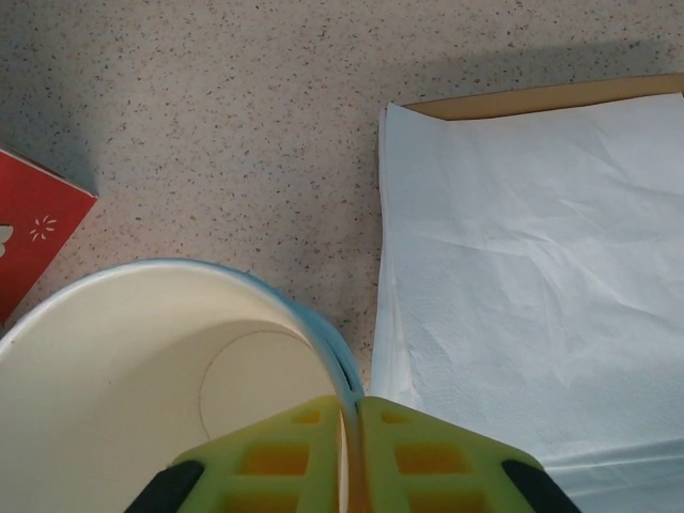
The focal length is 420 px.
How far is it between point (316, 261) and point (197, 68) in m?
0.18

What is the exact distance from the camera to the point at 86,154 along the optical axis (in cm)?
30.8

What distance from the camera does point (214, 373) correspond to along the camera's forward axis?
0.16 meters

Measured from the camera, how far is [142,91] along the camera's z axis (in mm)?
315

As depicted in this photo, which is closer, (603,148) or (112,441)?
(112,441)

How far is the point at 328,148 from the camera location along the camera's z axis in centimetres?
30.5

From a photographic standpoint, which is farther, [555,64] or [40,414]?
[555,64]

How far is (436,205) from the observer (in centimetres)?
24.3

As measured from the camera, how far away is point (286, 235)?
0.29 meters

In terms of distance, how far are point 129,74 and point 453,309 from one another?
0.29 metres

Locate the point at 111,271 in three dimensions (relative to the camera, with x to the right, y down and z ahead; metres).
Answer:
(-0.052, 0.003, 0.094)

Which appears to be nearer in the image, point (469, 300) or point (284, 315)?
point (284, 315)

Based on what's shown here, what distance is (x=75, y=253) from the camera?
11.65 inches

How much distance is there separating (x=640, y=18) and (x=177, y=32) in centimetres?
35.5

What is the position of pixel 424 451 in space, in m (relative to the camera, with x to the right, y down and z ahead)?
(0.014, 0.032, 0.070)

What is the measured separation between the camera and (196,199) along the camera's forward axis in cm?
30.1

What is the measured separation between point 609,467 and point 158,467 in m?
0.21
